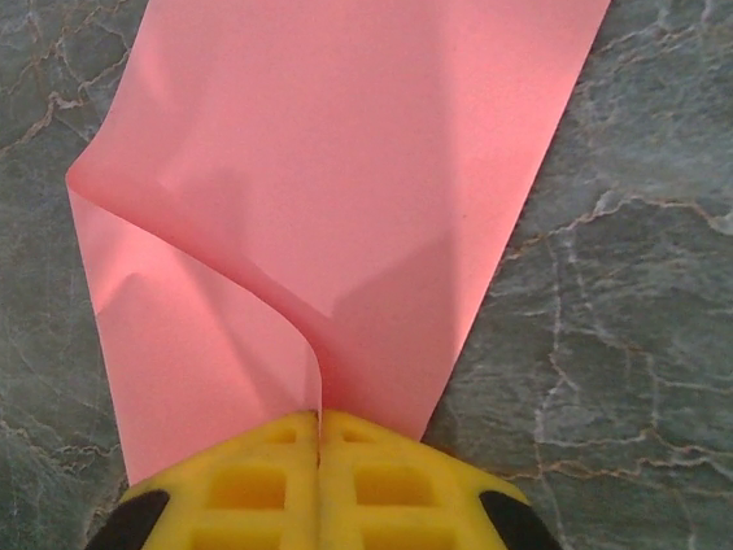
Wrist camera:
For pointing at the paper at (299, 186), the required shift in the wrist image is up.
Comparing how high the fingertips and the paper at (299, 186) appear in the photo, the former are lower.
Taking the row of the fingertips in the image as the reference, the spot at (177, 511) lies below it.
